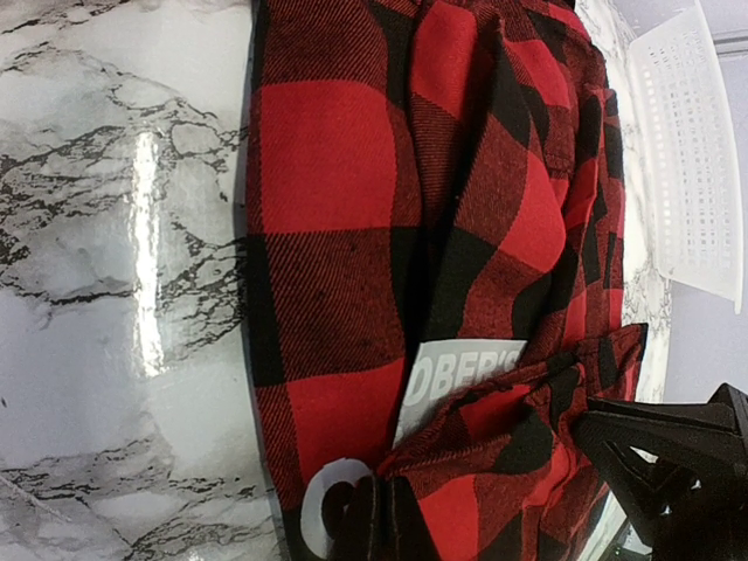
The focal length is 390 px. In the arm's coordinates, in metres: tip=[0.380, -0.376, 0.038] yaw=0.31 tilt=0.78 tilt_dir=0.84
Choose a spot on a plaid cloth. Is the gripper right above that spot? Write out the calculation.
Plaid cloth: at (435, 198)
Going straight down, the gripper lands at: (341, 465)
Error right in the image ≈ 0.029 m
Error up in the image ≈ 0.077 m
Image right, in the arm's axes = (cos(yaw), sin(yaw)) = (cos(0.31), sin(0.31)) = (0.952, 0.305)
Image up, in the arm's axes = (-sin(yaw), cos(yaw)) = (-0.305, 0.952)
Move = error right * image right + error up * image up = 0.029 * (0.952, 0.305) + 0.077 * (-0.305, 0.952) = (0.004, 0.082) m
New position = tip + move = (0.380, -0.376) + (0.004, 0.082) = (0.384, -0.294) m
Length of the move = sqrt(0.004^2 + 0.082^2) = 0.082 m
Lined up (within 0.02 m)? 0.082 >= 0.02, so no
